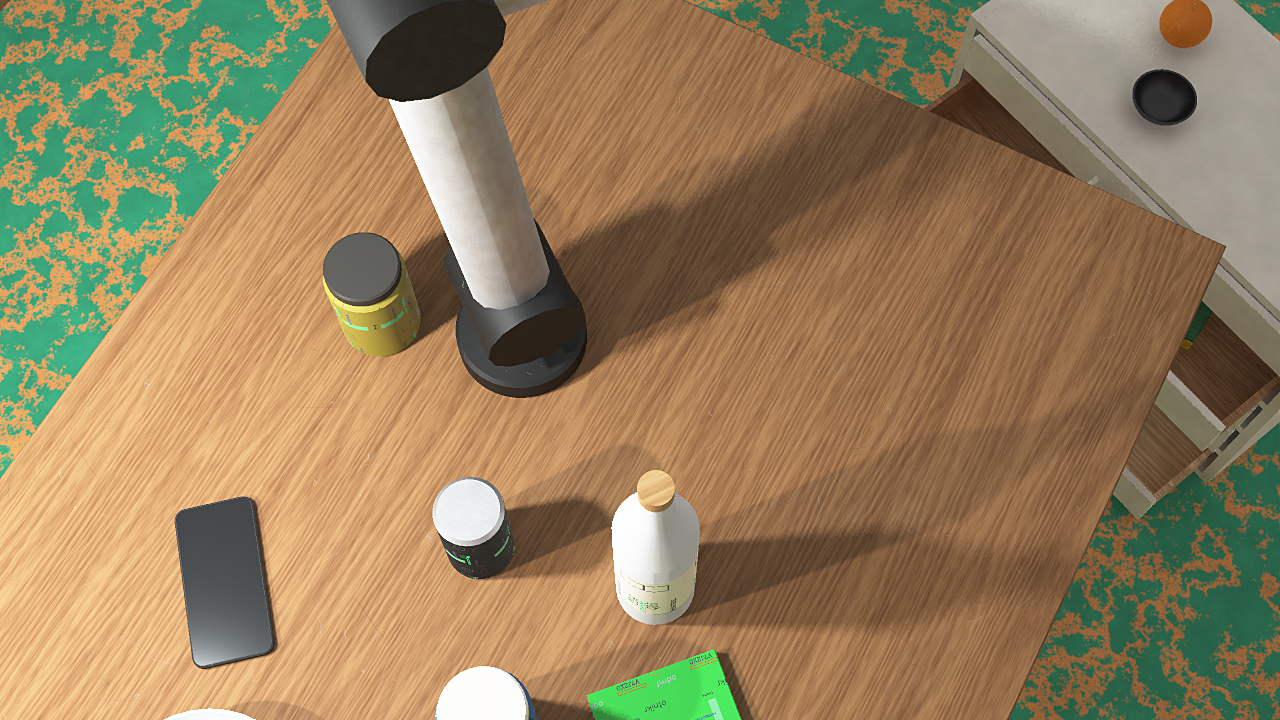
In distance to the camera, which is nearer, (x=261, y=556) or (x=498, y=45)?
(x=498, y=45)

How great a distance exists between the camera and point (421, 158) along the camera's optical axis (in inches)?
49.38

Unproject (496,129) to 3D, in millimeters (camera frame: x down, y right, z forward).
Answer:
(-176, -110, 1246)

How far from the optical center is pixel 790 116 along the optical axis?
177.9 cm

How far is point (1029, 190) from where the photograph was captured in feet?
5.713

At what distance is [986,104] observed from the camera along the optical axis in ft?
7.775

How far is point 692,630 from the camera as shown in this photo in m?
1.559

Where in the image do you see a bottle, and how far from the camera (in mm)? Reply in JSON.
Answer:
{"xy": [655, 551], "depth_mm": 1371}

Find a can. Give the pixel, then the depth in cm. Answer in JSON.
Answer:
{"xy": [474, 527], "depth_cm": 147.4}

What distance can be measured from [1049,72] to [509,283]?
1.023 metres

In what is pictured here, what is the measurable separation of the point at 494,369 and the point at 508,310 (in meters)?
0.131

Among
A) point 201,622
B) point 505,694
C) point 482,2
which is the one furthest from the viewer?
point 201,622

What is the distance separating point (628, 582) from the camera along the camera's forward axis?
1.452m

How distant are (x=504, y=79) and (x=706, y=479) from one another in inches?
20.18

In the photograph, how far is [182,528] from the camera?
1.594m

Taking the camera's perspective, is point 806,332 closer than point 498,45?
No

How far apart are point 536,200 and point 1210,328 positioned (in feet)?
3.358

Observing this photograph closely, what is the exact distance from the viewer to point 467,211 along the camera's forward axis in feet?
4.342

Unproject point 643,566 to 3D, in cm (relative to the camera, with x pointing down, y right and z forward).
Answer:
(17.6, 0.3, 138.7)
